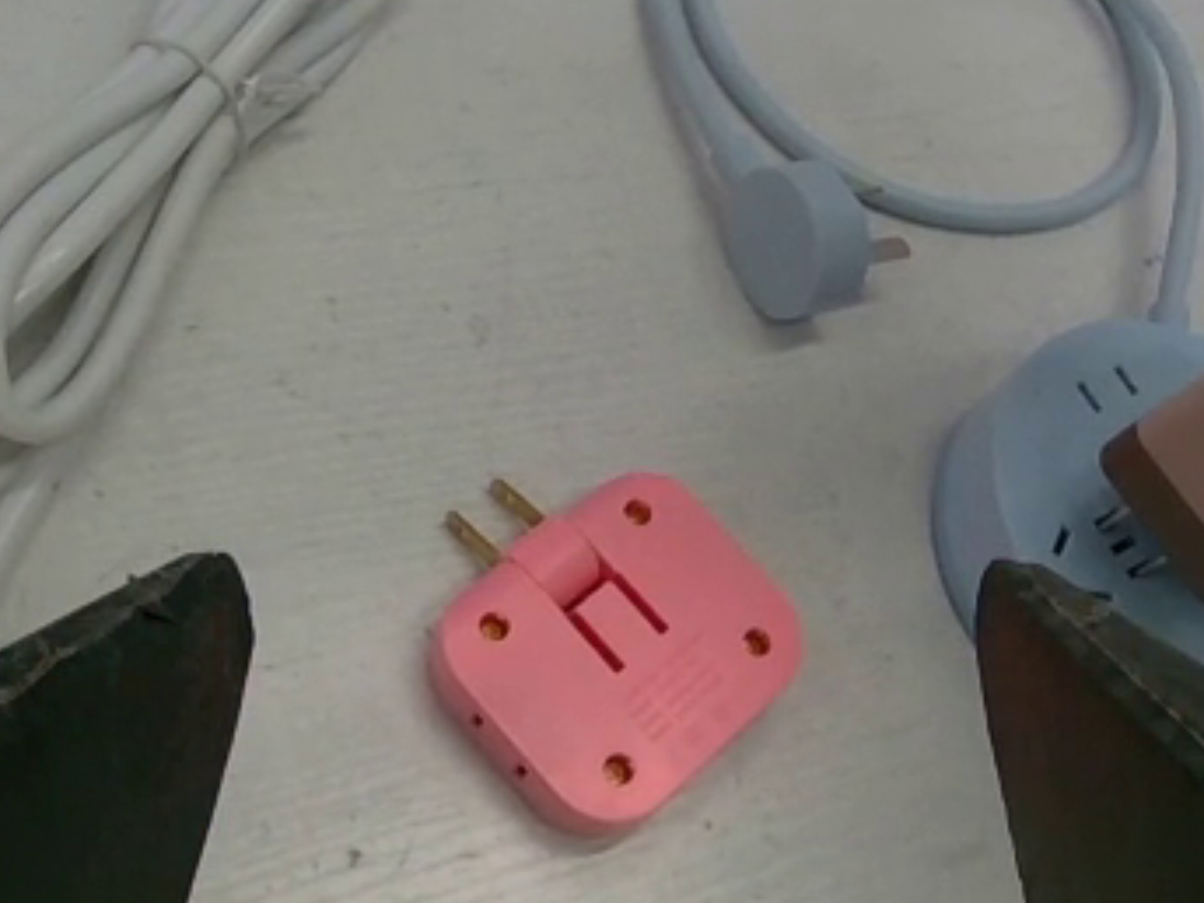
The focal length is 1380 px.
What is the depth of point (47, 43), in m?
0.316
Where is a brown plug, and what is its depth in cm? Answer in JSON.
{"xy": [1202, 502], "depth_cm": 26.3}
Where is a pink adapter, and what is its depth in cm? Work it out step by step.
Pixel: (614, 694)
Edges: (491, 761), (732, 542)
Size in pixels = √((732 − 491)² + (761 − 542)²) = 326 px
Actual size ≈ 6.6 cm
Depth = focal length × actual size / size in pixels = 1380 × 6.6 / 326 = 27.9 cm
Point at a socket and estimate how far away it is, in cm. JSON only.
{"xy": [1034, 502], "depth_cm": 29.8}
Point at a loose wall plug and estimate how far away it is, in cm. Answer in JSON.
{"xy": [796, 239], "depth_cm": 31.8}
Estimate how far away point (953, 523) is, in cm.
31.3
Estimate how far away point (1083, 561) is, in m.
0.294
